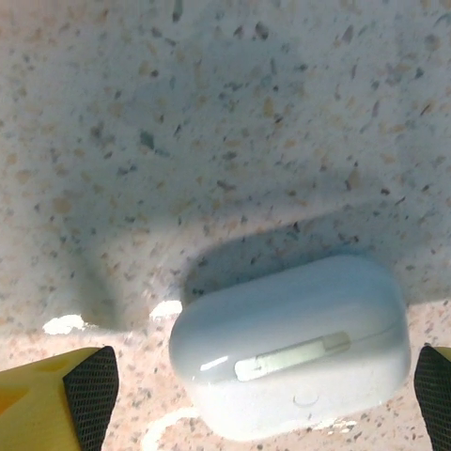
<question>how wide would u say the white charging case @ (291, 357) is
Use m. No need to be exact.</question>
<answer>The white charging case @ (291, 357): about 0.04 meters.</answer>
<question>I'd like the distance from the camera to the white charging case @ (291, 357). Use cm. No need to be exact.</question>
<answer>It's roughly 9 centimeters from the lens.</answer>
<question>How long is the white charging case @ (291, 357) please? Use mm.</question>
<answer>Maybe 57 millimeters.</answer>
